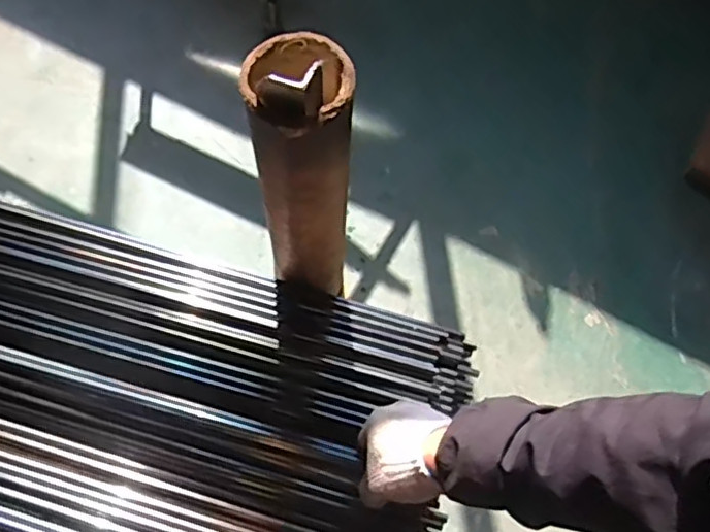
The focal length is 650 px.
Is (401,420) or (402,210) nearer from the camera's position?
(401,420)

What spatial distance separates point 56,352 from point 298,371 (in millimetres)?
272

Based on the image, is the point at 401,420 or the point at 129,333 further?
the point at 129,333

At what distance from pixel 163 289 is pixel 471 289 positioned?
0.938 m

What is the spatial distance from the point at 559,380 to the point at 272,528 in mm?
1013

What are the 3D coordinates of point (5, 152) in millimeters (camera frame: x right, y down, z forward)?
(-910, -297, 1699)

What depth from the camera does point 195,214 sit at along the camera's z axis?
1608mm

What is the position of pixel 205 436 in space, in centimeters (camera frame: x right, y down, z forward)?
(-16.1, 18.5, 70.3)

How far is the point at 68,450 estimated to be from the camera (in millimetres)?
711

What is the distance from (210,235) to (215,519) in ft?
3.142

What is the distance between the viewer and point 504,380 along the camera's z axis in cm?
148.0

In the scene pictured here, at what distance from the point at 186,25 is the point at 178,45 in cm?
6.8

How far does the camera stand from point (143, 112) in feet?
5.844

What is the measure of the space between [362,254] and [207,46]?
0.781 m

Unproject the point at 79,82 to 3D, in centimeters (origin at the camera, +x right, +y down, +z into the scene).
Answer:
(-75.8, -50.5, 179.5)

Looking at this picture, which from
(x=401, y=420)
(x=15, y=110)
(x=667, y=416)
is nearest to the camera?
(x=667, y=416)

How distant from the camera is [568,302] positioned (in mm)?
1565

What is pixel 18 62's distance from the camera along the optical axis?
71.44 inches

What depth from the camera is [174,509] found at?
69.2cm

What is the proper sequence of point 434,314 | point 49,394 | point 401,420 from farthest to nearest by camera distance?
point 434,314 → point 49,394 → point 401,420

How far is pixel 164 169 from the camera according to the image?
5.541ft

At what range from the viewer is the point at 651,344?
59.87 inches
